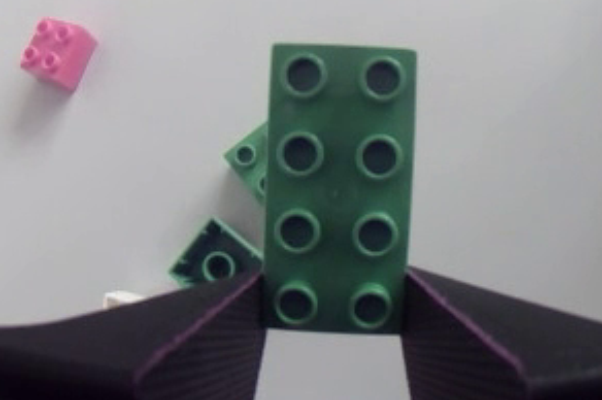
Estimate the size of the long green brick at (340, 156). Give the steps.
Real span ~ 5.9 cm
Edges: (334, 331), (344, 49)
Span in the image = sqrt((344 - 334)**2 + (331 - 49)**2) = 282 px
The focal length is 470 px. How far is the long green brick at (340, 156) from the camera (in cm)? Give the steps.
Depth = focal length * real span / span in the image = 470 * 5.9 / 282 = 9.8 cm
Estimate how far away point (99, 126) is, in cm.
21.9
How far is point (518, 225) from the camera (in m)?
0.206
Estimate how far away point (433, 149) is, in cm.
21.4
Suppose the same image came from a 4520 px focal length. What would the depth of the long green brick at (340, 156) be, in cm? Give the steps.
Depth = focal length * real span / span in the image = 4520 * 5.9 / 282 = 94.6 cm
